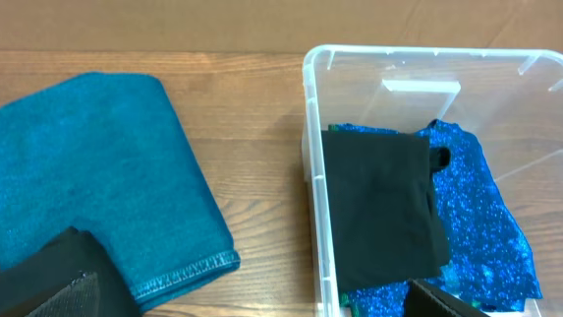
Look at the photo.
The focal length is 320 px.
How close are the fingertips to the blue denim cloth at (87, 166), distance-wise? 0.316 metres
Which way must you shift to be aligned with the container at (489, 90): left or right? right
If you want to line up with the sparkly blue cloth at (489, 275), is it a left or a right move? right
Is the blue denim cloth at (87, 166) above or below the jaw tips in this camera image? above
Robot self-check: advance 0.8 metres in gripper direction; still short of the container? no
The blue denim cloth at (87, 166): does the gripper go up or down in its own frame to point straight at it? down
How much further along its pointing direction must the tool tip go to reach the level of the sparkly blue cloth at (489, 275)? 0.177 metres
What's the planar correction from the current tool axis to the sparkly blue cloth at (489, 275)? right: 0.246 metres and down: 0.159 metres
